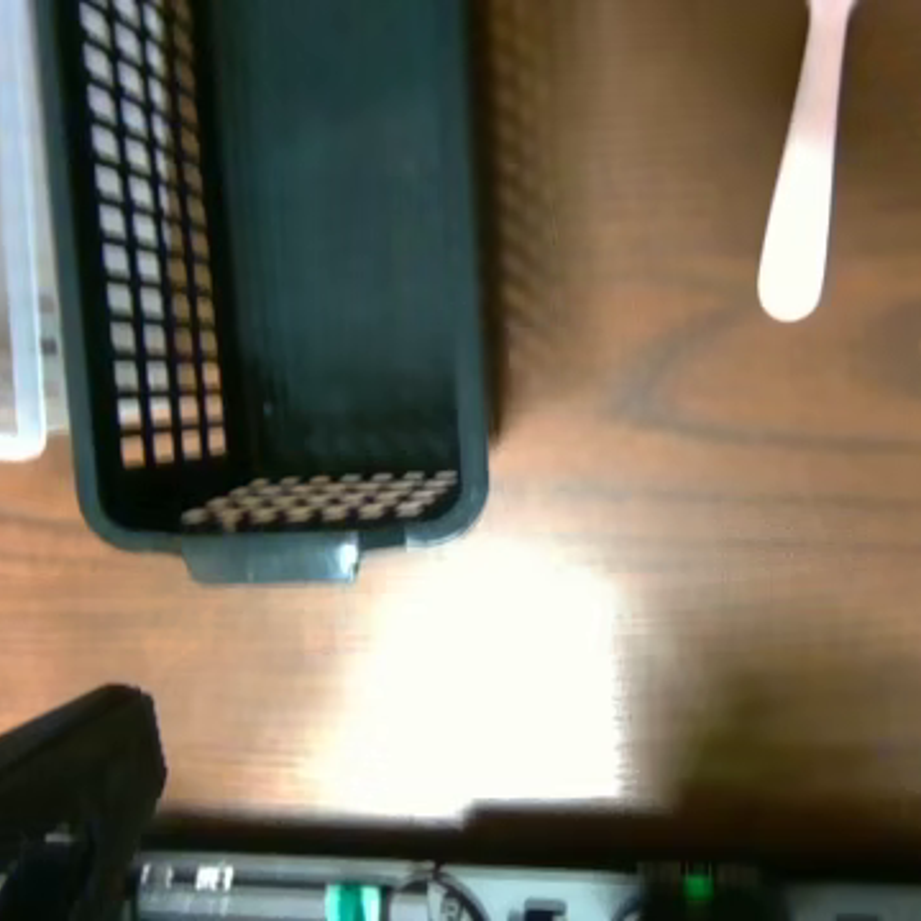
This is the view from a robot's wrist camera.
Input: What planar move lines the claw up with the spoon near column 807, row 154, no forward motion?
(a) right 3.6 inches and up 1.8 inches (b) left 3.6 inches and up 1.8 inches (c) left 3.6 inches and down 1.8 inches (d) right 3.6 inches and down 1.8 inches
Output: (a)
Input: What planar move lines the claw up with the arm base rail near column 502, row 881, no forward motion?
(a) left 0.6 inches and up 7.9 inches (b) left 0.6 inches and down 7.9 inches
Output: (b)
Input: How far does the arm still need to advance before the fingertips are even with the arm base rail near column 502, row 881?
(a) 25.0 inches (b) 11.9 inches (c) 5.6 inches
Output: (c)
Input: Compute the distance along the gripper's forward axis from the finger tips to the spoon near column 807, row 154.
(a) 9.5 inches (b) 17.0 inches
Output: (a)
